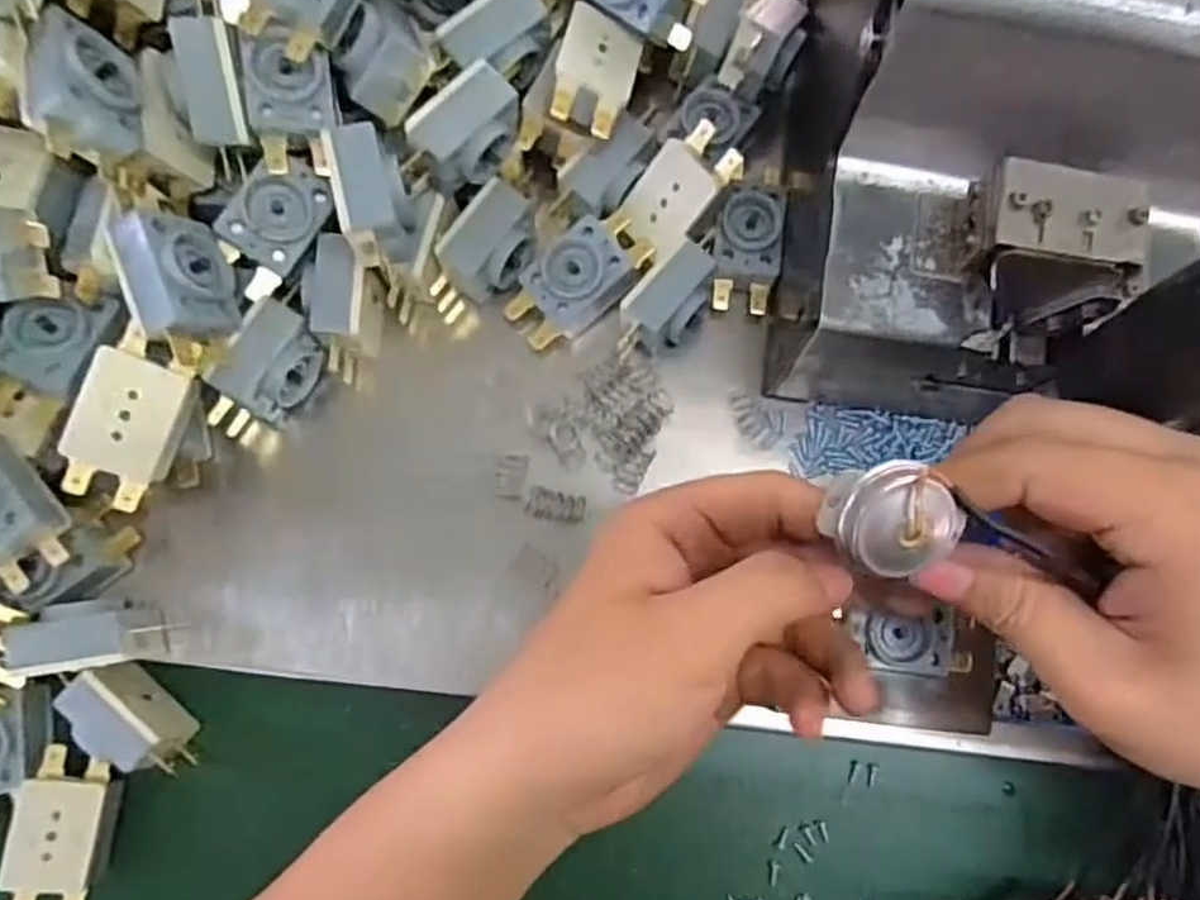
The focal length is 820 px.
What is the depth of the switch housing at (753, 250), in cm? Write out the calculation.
Opposite edges: (763, 187), (752, 317)
True size ≈ 5.0 cm
Apparent size = √((763 - 752)² + (317 - 187)²) = 130 px
Depth = focal length × true size / apparent size = 820 × 5.0 / 130 = 31.5 cm
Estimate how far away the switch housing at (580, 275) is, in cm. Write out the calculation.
Opposite edges: (511, 320), (611, 227)
True size ≈ 5.1 cm
Apparent size = √((611 - 511)² + (320 - 227)²) = 137 px
Depth = focal length × true size / apparent size = 820 × 5.1 / 137 = 30.5 cm
